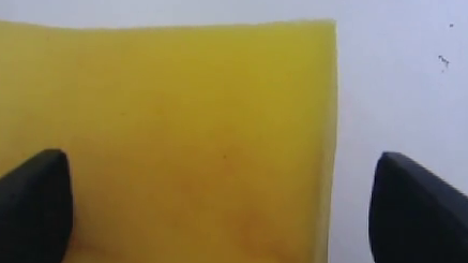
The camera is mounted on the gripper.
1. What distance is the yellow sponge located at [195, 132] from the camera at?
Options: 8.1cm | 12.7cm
12.7cm
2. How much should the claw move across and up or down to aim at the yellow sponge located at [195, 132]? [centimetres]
0.6cm to the left; 1.5cm up
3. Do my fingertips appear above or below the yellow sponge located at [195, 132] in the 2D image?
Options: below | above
below
